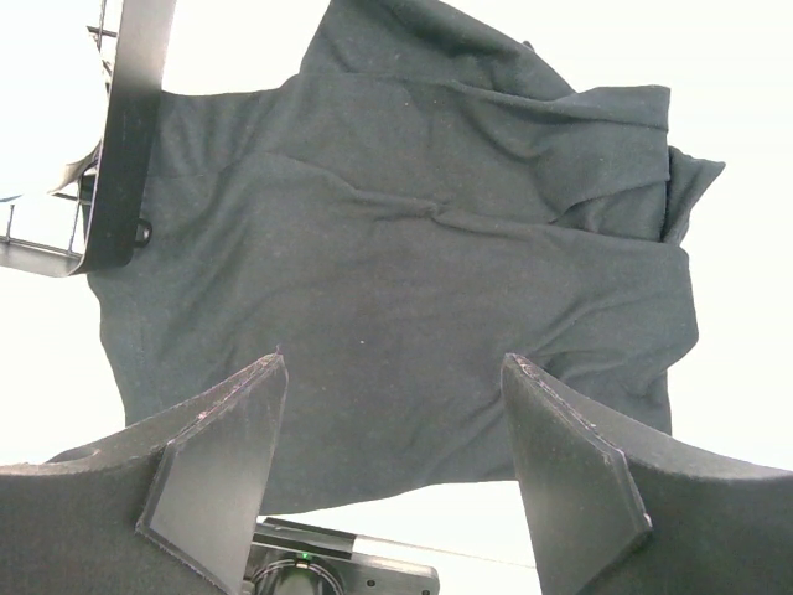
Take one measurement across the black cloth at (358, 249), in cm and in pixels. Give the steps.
Actual size ~ 36.0 cm
Opposite edges: (93, 290), (700, 197)
Size in pixels = sqrt((700 - 93)**2 + (290 - 197)**2) = 614 px
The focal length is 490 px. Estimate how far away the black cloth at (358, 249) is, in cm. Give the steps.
Distance = focal length * actual size / size in pixels = 490 * 36.0 / 614 = 28.7 cm
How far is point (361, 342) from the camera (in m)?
0.30
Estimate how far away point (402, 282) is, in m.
0.30
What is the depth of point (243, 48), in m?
0.28
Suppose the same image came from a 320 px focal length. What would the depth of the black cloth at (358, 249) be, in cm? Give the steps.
Distance = focal length * actual size / size in pixels = 320 * 36.0 / 614 = 18.8 cm
